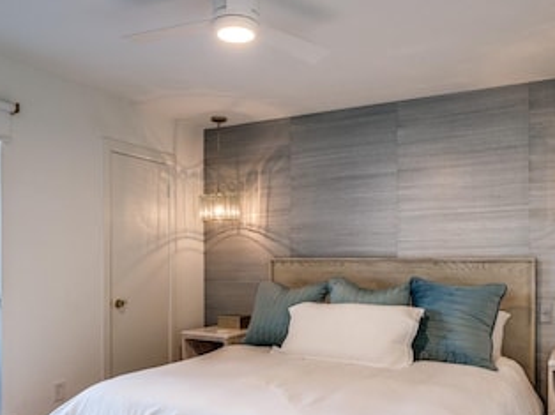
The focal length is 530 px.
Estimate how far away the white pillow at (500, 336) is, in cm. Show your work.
Opposite edges: (506, 311), (494, 363)
True size ≈ 33.8 cm
Size in the image = √((506 - 494)² + (363 - 311)²) = 53 px
Depth = focal length × true size / size in the image = 530 × 33.8 / 53 = 338.0 cm
